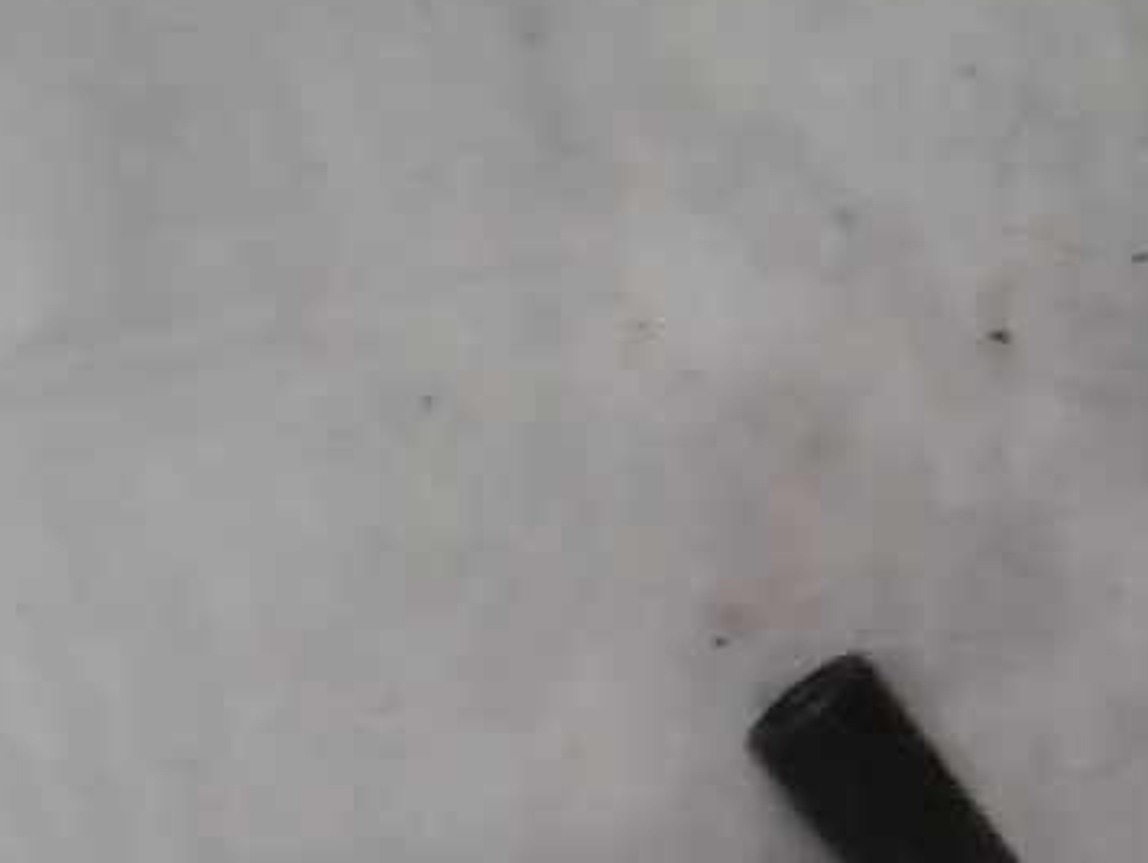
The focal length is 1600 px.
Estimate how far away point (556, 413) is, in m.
0.190
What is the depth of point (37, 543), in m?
0.172
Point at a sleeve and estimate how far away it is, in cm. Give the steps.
Pixel: (886, 802)
Edge pixels: (829, 848), (943, 763)
Size in the image = sqrt((943 - 829)**2 + (848 - 763)**2) = 142 px
Physical size ~ 1.8 cm
Distance from the camera = focal length * physical size / size in the image = 1600 * 1.8 / 142 = 20.3 cm
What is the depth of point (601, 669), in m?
0.189
